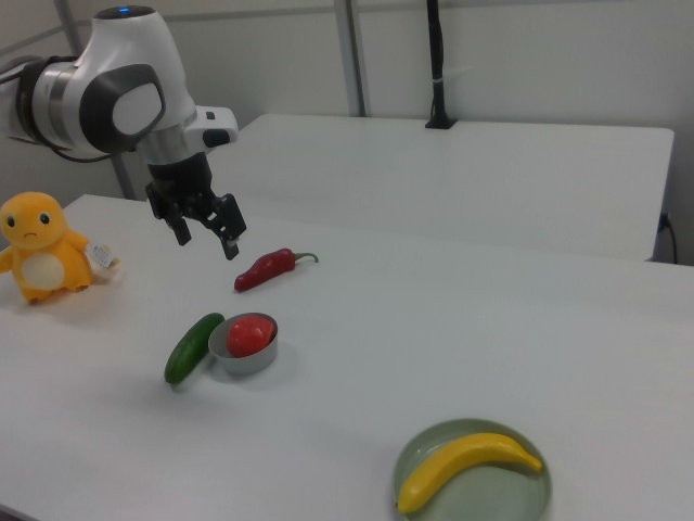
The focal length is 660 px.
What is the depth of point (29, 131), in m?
0.743
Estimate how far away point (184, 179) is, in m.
0.851
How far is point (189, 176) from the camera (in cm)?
85.2
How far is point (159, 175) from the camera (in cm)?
84.9
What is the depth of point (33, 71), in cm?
73.2
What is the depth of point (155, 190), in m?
0.928
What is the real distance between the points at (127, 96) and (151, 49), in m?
0.074
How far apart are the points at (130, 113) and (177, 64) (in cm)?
10.3
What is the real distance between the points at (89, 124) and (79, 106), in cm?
2.0
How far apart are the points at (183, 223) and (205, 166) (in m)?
0.134
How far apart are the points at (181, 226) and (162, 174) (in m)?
0.138
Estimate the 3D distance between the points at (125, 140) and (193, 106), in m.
0.135
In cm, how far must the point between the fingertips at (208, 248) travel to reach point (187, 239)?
4.3
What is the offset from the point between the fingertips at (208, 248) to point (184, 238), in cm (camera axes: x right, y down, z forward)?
-3.9, -1.5, 1.5
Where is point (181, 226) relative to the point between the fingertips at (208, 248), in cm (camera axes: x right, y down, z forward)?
-4.1, -3.2, 0.3
